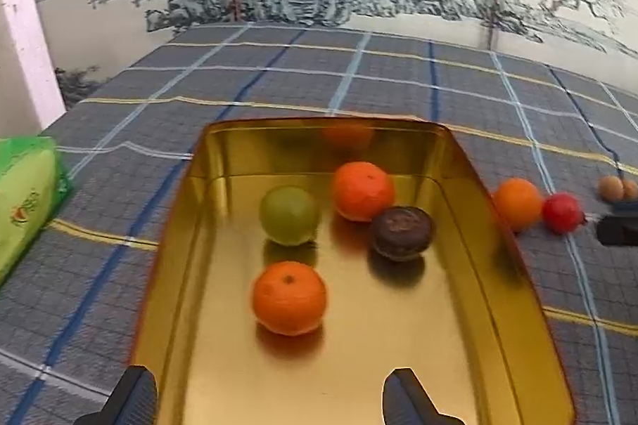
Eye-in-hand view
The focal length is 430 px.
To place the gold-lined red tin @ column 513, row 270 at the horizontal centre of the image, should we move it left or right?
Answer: left
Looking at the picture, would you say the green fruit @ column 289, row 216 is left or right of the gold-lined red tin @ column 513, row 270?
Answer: left
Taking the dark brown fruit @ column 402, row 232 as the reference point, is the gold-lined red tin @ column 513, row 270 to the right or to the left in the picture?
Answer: right
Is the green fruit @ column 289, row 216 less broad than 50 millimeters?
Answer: yep
